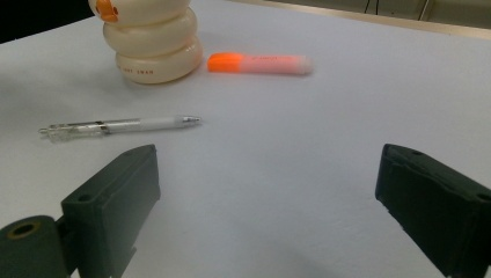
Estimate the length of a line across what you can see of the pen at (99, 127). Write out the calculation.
Actual size: about 14.3 cm
Edges: (44, 134), (200, 117)
Size in the image = sqrt((200 - 44)^2 + (134 - 117)^2) = 157 px
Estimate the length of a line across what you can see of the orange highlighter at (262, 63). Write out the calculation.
Actual size: about 11.9 cm
Edges: (207, 61), (311, 65)
Size in the image = sqrt((311 - 207)^2 + (65 - 61)^2) = 104 px
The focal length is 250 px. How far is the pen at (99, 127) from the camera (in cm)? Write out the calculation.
Depth = focal length * actual size / size in the image = 250 * 14.3 / 157 = 22.8 cm
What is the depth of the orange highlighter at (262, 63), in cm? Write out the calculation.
Depth = focal length * actual size / size in the image = 250 * 11.9 / 104 = 28.6 cm
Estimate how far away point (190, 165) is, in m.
0.19
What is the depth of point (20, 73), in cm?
33.9
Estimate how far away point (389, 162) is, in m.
0.09
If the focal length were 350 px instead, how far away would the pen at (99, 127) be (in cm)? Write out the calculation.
Depth = focal length * actual size / size in the image = 350 * 14.3 / 157 = 31.9 cm
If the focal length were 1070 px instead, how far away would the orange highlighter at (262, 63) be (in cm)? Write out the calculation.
Depth = focal length * actual size / size in the image = 1070 * 11.9 / 104 = 122.4 cm
